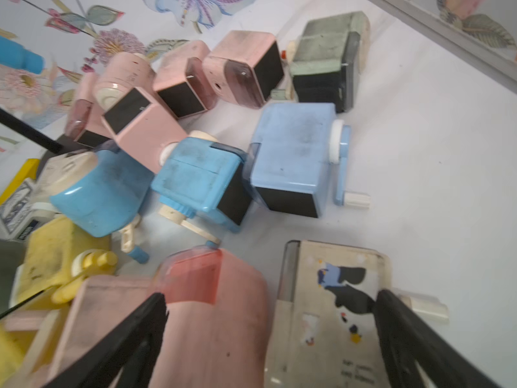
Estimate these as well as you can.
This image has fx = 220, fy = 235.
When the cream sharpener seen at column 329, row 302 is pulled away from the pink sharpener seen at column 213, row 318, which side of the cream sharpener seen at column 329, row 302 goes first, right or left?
Right.
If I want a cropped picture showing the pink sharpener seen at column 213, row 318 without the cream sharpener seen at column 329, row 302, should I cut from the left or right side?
Right.
